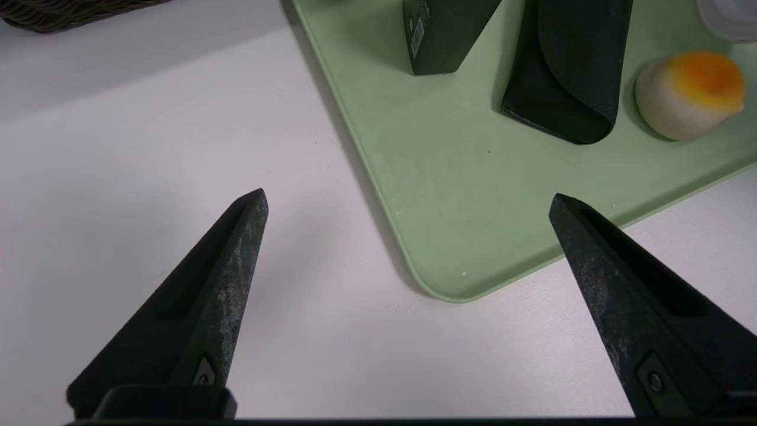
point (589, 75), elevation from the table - 40 mm
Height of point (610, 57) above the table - 42 mm
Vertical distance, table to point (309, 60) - 0 mm
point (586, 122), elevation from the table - 29 mm
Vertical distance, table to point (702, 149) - 0 mm
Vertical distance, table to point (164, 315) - 176 mm
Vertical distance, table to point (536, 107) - 19 mm
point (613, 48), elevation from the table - 42 mm
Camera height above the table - 256 mm
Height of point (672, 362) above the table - 187 mm
